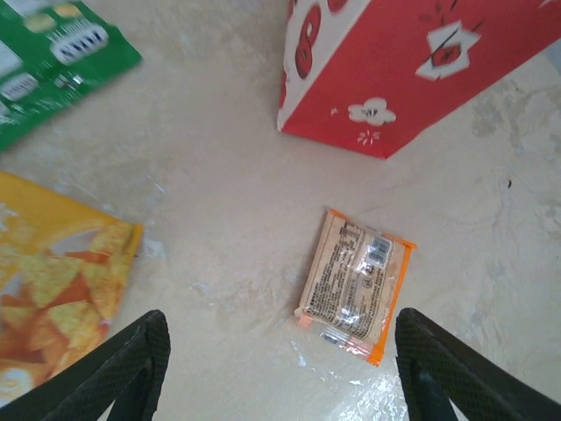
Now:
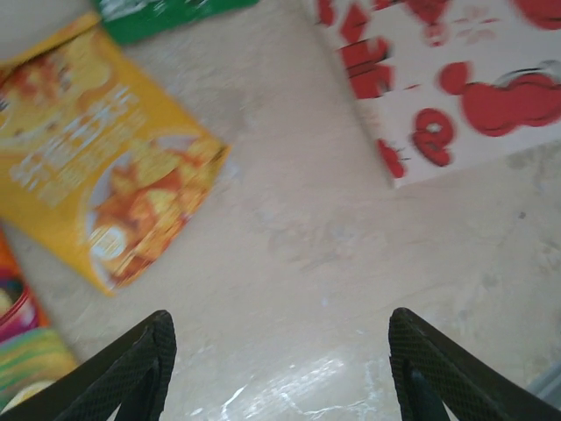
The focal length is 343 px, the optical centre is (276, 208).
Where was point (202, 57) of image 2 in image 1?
[91, 138]
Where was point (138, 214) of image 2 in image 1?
[42, 341]
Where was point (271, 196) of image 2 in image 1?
[207, 263]
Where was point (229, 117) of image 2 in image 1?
[137, 192]
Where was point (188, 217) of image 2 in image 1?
[107, 323]
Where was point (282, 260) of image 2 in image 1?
[239, 331]
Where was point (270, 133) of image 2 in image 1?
[189, 194]
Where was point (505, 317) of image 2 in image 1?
[527, 304]
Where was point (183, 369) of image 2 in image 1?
out of view
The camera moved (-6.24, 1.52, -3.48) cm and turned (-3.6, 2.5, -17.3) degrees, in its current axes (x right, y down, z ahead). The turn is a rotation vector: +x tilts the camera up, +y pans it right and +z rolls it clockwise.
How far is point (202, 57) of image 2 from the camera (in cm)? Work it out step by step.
In image 1: (91, 138)
Lens distortion: small
With the camera's turn undone = (91, 138) rotated by (3.6, -2.5, 17.3) degrees = (102, 57)
Disparity in x = 102 − 202 = -100 px
Pixels from centre = 102 − 276 = -174 px
Depth = (focal length × move right − pixels from centre × move ahead) / disparity = (343 × (-6.24) − (-174) × (-3.48)) / (-100) = (-2140.32 − 605.52) / (-100) = -2745.84 / (-100) = 27.5 cm
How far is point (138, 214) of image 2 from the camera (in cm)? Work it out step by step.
In image 1: (42, 341)
Lens distortion: small
With the camera's turn undone = (42, 341) rotated by (3.6, -2.5, 17.3) degrees = (-3, 243)
Disparity in x = -3 − 138 = -141 px
Pixels from centre = -3 − 276 = -279 px
Depth = (focal length × move right − pixels from centre × move ahead) / disparity = (343 × (-6.24) − (-279) × (-3.48)) / (-141) = (-2140.32 − 970.92) / (-141) = -3111.24 / (-141) = 22.1 cm
